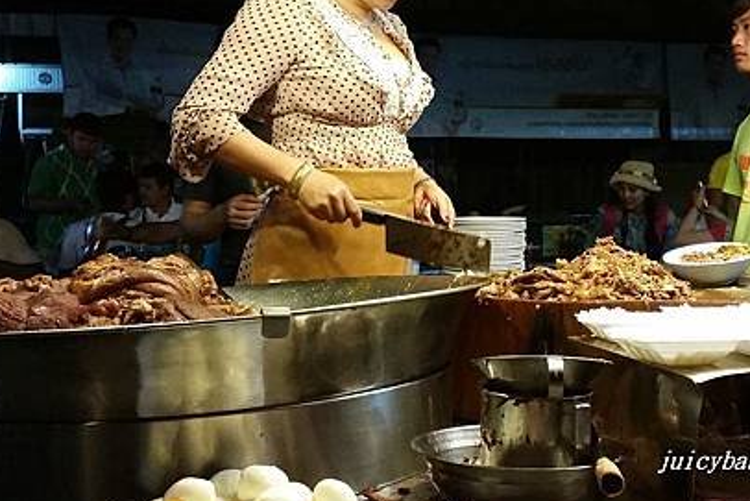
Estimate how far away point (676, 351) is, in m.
1.92
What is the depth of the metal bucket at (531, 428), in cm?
191.6
